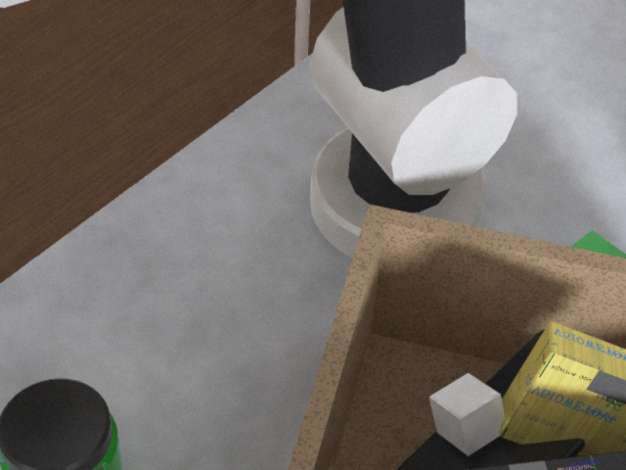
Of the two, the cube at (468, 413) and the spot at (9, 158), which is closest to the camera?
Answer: cube at (468, 413)
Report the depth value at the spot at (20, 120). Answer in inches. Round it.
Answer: 89
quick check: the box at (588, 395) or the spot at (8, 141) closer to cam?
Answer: box at (588, 395)
